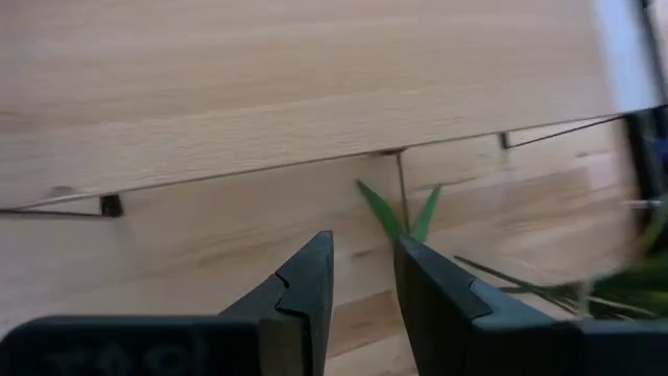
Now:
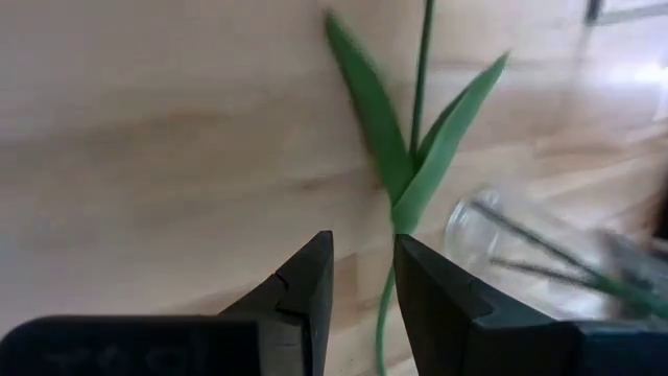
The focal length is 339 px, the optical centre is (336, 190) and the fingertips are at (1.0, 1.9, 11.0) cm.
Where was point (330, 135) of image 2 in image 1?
[366, 230]
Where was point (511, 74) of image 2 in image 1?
[463, 185]
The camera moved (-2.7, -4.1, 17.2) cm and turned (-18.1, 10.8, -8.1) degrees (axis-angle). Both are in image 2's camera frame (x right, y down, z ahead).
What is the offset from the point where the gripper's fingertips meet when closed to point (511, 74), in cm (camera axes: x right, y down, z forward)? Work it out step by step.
Same point in image 1: (463, 185)
Lens distortion: small
Corrected for the turn = (463, 185) rotated by (18.1, -10.8, 8.1) degrees = (405, 91)
Disparity in x = 405 - 511 = -106 px
Pixels from centre = 405 - 336 = 69 px
Depth = (focal length * move right - pixels from centre * move ahead) / disparity = (339 * (-2.7) - 69 * 17.2) / (-106) = (-915.3 - 1186.8) / (-106) = -2102.1 / (-106) = 19.8 cm
Right of the camera ≈ 10.4 cm
Down from the camera ≈ -6.9 cm
From the fingertips = (right, down, depth) - fingertips = (10.4, -6.9, 19.8) - (1.0, 1.9, 11.0) = (9.4, -8.8, 8.8) cm
Would closing now pinch that exact spot? no
